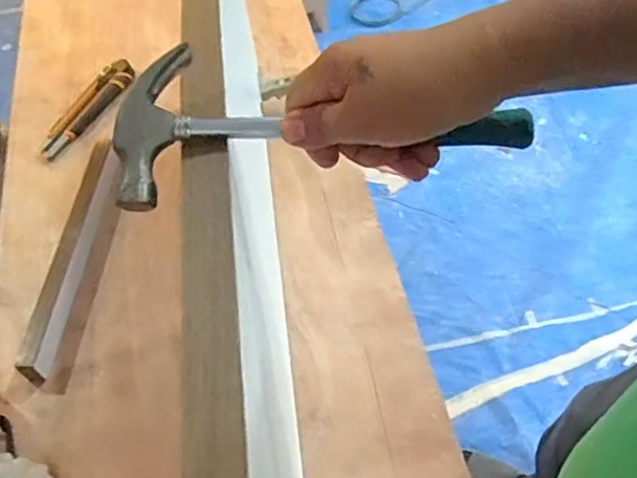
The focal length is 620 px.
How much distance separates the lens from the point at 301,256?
0.713 metres

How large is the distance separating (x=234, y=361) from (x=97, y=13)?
0.919 m

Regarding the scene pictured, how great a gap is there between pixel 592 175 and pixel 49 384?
1.485 meters

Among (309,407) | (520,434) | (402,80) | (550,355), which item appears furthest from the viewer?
(550,355)

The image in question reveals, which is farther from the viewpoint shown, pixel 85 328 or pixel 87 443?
pixel 85 328

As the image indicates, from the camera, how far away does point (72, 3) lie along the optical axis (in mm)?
1057

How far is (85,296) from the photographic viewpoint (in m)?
0.690

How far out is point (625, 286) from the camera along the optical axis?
147.7 cm

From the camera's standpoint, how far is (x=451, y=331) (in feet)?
4.769

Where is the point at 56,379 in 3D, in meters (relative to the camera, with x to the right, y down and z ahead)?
(-0.272, 0.146, 0.642)

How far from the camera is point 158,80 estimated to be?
0.381m

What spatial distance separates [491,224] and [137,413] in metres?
1.211

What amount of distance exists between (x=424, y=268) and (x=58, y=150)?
0.979 meters

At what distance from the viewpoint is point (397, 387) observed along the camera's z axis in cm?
61.1

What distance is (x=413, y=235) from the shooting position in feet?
5.226

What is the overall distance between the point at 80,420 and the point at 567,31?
54.9cm

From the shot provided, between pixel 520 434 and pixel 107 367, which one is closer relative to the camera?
pixel 107 367

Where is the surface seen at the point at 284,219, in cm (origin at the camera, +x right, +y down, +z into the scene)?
(-4.1, -2.3, 74.5)

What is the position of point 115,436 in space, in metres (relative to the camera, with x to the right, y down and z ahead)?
(-0.199, 0.194, 0.606)

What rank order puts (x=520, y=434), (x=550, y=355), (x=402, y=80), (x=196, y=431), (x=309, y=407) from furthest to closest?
(x=550, y=355), (x=520, y=434), (x=309, y=407), (x=402, y=80), (x=196, y=431)

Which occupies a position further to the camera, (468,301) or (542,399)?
(468,301)

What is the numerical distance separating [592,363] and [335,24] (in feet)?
4.774

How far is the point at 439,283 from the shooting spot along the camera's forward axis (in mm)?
1535
